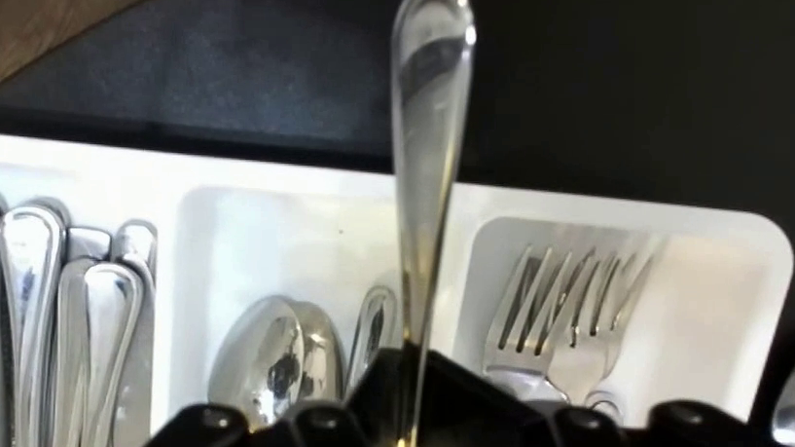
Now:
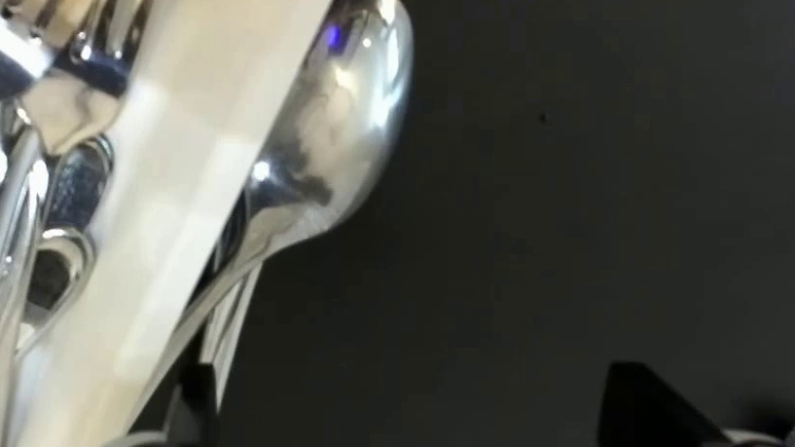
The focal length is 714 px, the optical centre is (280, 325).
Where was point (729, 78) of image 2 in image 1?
out of view
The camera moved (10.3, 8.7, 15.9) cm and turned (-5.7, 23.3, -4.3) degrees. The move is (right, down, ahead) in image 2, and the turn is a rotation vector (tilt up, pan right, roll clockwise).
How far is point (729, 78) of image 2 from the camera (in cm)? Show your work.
In image 1: out of view, so can't triangulate
Depth ≈ 22.5 cm
